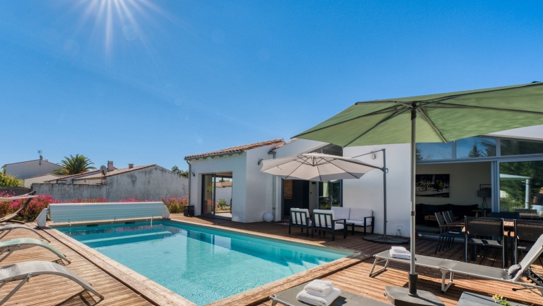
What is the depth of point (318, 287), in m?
2.54
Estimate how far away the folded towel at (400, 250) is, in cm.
446.9
